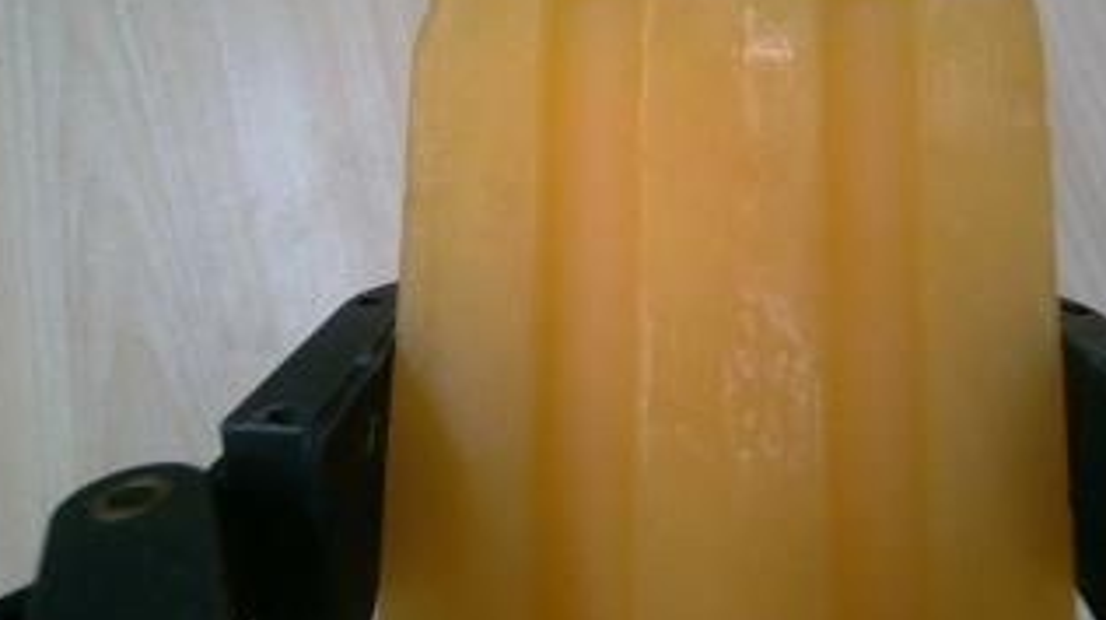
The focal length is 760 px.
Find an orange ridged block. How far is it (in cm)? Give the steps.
Pixel: (729, 467)
Opposite edges: (400, 320), (1055, 320)
Size in pixels = 1055 - 400 = 655 px
Physical size ≈ 6.6 cm
Distance from the camera = focal length · physical size / size in pixels = 760 · 6.6 / 655 = 7.7 cm
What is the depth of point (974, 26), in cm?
7.9
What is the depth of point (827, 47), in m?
0.079
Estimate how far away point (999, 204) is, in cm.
7.7
